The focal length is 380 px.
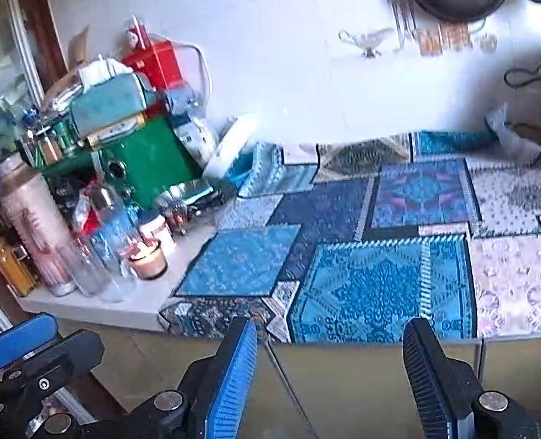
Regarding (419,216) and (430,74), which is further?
(430,74)

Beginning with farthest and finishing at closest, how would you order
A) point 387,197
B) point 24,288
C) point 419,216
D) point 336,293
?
point 24,288 → point 387,197 → point 419,216 → point 336,293

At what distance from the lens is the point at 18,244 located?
2.710 ft

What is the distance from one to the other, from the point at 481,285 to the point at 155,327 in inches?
21.27

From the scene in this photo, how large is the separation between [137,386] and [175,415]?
0.976 meters

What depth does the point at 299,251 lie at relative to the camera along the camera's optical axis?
0.657 metres

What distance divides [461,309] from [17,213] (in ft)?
2.779

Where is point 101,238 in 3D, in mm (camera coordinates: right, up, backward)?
(-360, -37, -757)

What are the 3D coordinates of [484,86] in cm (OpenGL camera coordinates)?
(48.4, 31.7, -74.6)

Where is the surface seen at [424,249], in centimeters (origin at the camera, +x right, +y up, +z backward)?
(23.6, -4.5, -55.4)

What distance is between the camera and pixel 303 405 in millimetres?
686

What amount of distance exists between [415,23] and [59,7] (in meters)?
1.096

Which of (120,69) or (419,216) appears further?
(120,69)

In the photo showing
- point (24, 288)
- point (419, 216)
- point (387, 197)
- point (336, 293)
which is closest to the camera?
point (336, 293)

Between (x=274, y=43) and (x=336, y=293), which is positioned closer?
(x=336, y=293)

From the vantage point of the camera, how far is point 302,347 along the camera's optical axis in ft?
1.885

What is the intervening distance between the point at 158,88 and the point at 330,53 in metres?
0.449

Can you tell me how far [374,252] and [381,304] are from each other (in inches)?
4.79

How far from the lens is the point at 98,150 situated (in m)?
0.814

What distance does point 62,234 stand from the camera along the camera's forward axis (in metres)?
0.767

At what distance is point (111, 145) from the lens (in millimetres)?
801

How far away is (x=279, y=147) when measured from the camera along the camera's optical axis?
99.1 cm

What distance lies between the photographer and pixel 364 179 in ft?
2.722
